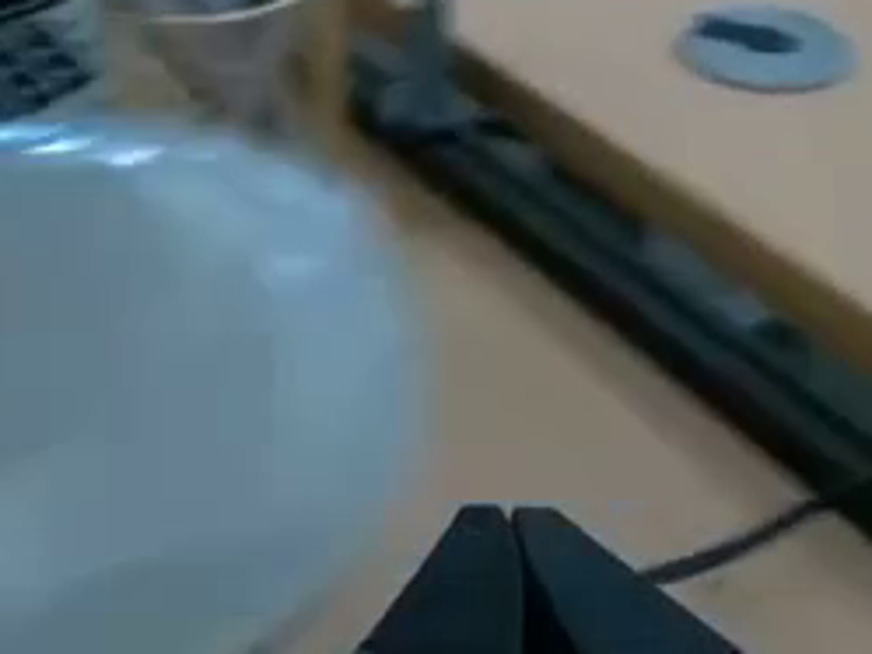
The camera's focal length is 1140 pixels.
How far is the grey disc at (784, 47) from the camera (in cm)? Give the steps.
Physical size ≈ 7.7 cm
Opposite edges: (677, 47), (852, 47)
Size in pixels = 852 − 677 = 175 px
Distance = focal length × physical size ÷ size in pixels = 1140 × 7.7 ÷ 175 = 50.2 cm
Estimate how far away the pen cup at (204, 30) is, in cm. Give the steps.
Physical size ≈ 7.8 cm
Opposite edges: (105, 6), (346, 65)
Size in pixels = √((346 − 105)² + (65 − 6)²) = 248 px
Distance = focal length × physical size ÷ size in pixels = 1140 × 7.8 ÷ 248 = 35.9 cm
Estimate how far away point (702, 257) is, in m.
0.420
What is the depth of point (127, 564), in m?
0.124
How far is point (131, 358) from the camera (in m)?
0.138
